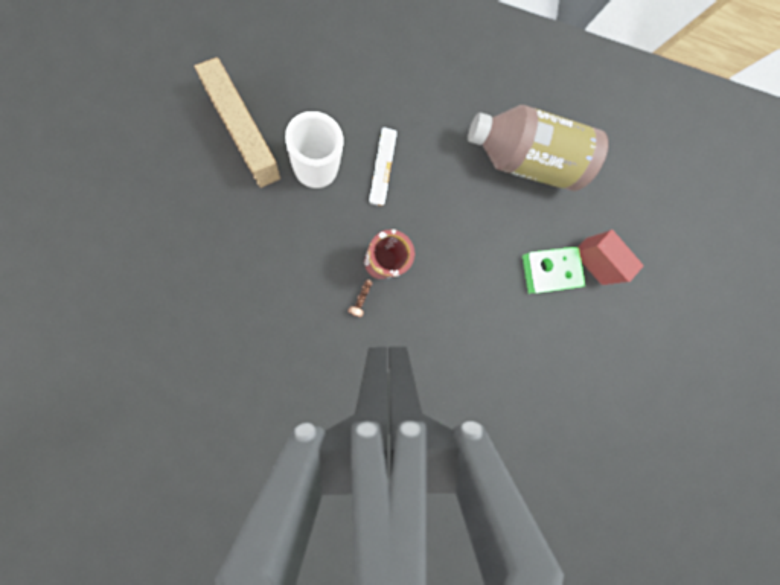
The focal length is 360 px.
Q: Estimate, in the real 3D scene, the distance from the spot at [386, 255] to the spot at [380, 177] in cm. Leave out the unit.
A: 8.8
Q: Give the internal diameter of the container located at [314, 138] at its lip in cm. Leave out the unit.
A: 4.2
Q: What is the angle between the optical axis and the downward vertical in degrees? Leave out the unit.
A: 12
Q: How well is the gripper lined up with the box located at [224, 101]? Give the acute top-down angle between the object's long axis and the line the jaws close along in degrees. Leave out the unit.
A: 61
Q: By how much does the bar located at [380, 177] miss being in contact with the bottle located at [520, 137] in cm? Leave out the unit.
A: 8.4
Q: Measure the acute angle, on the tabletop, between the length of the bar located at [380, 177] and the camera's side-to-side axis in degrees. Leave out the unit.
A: 81
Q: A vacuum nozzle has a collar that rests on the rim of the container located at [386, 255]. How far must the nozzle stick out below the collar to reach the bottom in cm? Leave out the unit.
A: 5.5
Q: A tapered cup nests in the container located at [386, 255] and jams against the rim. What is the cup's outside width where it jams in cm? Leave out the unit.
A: 3.6
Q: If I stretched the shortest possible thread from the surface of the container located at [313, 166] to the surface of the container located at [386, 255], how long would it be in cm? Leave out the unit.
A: 8.1
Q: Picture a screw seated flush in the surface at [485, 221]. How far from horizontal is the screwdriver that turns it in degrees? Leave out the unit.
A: 90
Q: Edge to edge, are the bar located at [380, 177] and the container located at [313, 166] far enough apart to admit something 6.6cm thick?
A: No.
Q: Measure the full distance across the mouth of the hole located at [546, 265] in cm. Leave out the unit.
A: 2.0
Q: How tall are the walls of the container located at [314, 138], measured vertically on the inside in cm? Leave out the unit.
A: 6.3
